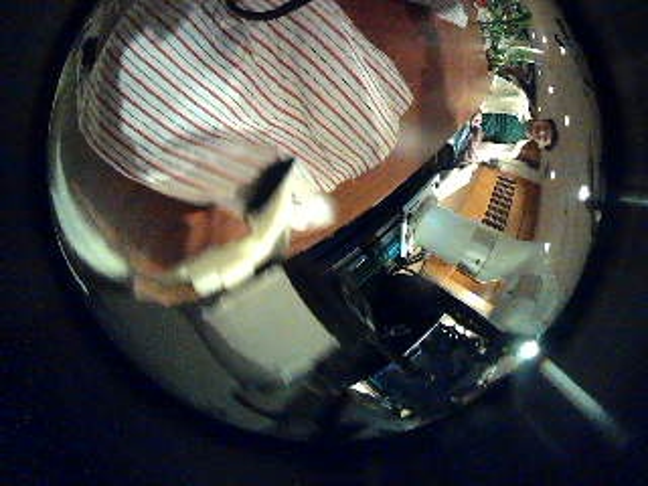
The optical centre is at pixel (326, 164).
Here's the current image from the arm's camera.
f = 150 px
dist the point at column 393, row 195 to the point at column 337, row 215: 0.215 m
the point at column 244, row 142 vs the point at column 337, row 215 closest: the point at column 244, row 142
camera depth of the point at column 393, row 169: 0.112 m
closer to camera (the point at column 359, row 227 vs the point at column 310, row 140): the point at column 310, row 140
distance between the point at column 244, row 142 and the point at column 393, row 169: 0.102 m
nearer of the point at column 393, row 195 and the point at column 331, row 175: the point at column 331, row 175
